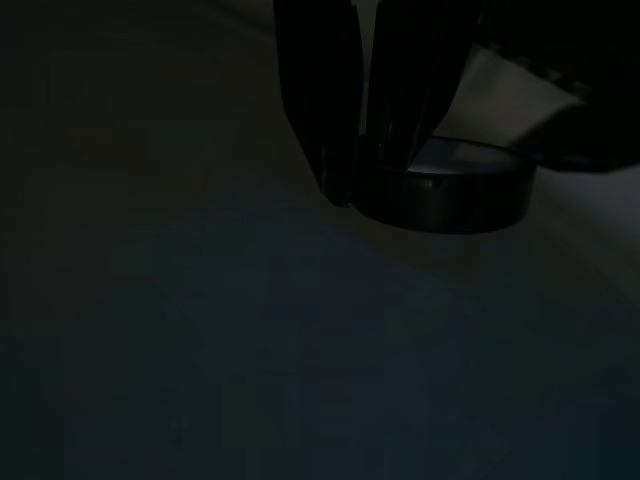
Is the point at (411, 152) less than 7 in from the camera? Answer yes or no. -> yes
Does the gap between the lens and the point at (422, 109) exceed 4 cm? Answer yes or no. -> yes
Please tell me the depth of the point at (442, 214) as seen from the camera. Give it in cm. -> approximately 8.7 cm
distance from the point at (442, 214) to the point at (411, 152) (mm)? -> approximately 16 mm
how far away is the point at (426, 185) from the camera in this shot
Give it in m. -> approximately 0.085 m
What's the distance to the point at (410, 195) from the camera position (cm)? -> approximately 8.6 cm
